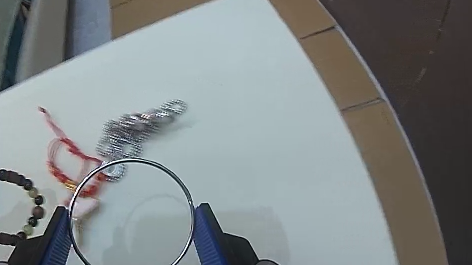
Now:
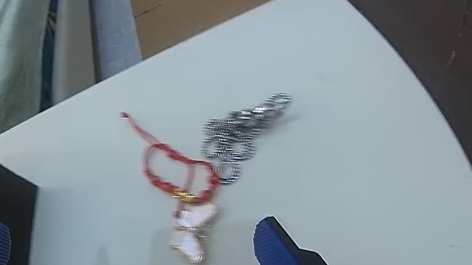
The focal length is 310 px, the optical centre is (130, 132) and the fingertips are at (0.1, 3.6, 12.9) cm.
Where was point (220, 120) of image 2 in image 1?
[115, 121]
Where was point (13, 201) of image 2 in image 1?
out of view
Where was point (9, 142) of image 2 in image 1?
out of view
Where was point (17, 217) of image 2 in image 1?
out of view
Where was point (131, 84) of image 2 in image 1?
[56, 81]
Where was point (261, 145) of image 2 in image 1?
[148, 148]
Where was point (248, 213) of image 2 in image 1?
[123, 210]
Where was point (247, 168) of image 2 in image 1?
[131, 168]
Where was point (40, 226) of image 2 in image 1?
out of view
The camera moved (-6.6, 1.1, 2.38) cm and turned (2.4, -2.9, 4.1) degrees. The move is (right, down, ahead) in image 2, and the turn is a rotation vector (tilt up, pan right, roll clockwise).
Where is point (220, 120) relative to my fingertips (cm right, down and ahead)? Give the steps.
Match in image 1: (115, 121)
Lens distortion: small
With the camera's turn undone = (115, 121) rotated by (-2.4, 2.9, -4.1) degrees = (130, 135)
Disparity in x = 130 - 220 = -90 px
Pixels from centre = 130 - 130 = 0 px
Depth = (focal length * move right - pixels from centre * move ahead) / disparity = (310 * (-6.6) - 0 * 2.38) / (-90) = (-2046 - 0) / (-90) = -2046 / (-90) = 22.7 cm
Right of the camera ≈ 6.8 cm
Down from the camera ≈ -0.9 cm
From the fingertips = (right, down, depth) - fingertips = (6.8, -0.9, 22.7) - (0.1, 3.6, 12.9) = (6.7, -4.5, 9.8) cm
Between the fingers? no
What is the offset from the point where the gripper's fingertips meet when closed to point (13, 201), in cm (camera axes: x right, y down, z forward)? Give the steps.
Match in image 1: out of view, so can't triangulate
Estimated depth ≈ 25.3 cm
Right of the camera ≈ -10.2 cm
Down from the camera ≈ 6.1 cm
From the fingertips = (right, down, depth) - fingertips = (-10.2, 6.1, 25.3) - (0.1, 3.6, 12.9) = (-10.3, 2.5, 12.4) cm
Between the fingers? no
